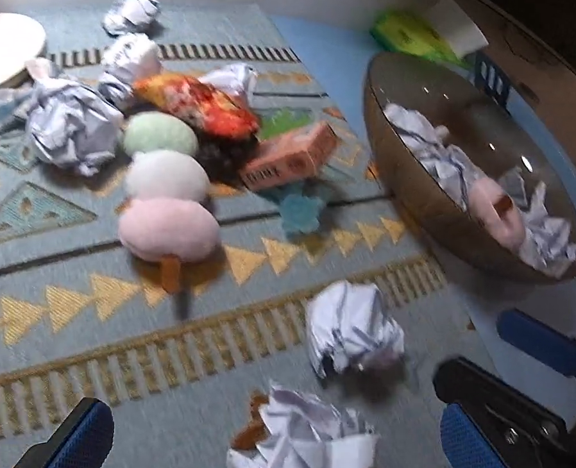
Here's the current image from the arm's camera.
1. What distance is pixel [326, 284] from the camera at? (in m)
It's 0.250 meters away.
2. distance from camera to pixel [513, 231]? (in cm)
Around 22.4 centimeters.
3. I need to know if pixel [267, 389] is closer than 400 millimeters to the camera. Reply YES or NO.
YES
